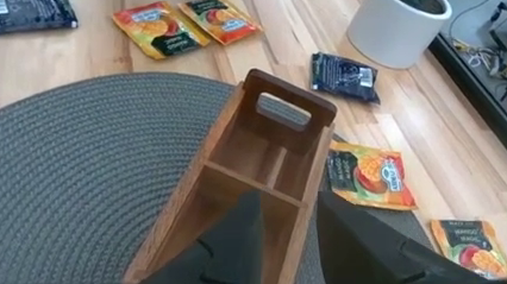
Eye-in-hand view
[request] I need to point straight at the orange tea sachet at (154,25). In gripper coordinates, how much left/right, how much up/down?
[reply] 11.3 centimeters left and 2.9 centimeters up
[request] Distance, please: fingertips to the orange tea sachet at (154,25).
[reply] 31.9 centimeters
